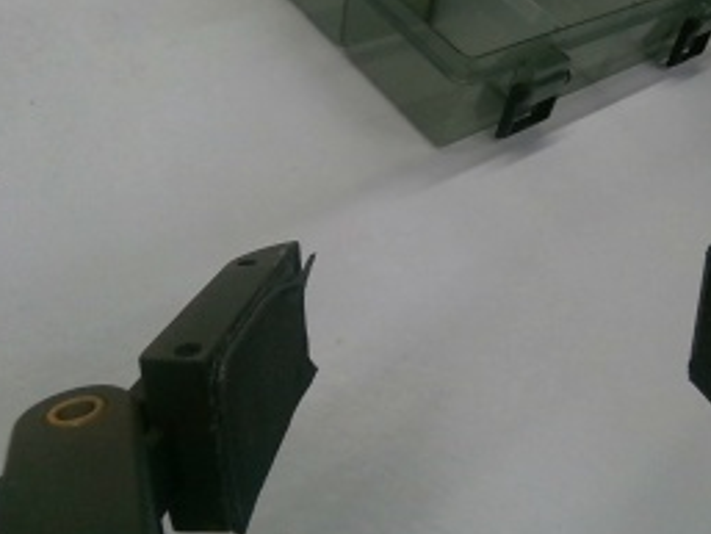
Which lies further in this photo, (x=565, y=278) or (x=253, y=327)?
(x=565, y=278)

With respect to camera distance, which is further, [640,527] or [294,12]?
[294,12]

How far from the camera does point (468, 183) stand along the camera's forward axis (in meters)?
0.22

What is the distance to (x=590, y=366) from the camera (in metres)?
0.18

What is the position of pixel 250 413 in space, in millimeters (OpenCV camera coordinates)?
(-13, 19, 80)

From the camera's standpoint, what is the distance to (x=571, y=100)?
0.828 ft

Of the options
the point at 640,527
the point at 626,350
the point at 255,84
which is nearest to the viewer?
the point at 640,527

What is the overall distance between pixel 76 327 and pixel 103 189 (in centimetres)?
4.8

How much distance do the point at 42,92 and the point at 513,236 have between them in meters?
0.16

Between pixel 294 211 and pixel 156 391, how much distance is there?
0.425 ft

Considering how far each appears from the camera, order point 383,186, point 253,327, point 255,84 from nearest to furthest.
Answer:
point 253,327 → point 383,186 → point 255,84

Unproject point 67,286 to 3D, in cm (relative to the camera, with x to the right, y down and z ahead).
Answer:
(-7.6, 0.5, 17.4)

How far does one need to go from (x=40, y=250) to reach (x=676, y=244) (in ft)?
0.69

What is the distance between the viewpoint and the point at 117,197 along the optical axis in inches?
7.61

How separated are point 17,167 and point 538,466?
17.6cm

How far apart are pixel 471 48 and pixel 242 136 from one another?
10.5cm

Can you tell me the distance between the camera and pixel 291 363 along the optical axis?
0.10 m

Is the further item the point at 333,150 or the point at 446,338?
the point at 333,150

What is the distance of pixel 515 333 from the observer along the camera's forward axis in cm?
18.1

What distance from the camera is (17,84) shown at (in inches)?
8.50

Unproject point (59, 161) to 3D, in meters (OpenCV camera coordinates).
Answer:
(-0.090, -0.032, 0.199)

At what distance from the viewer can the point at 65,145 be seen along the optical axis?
0.666ft

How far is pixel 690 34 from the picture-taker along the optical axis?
0.26 meters
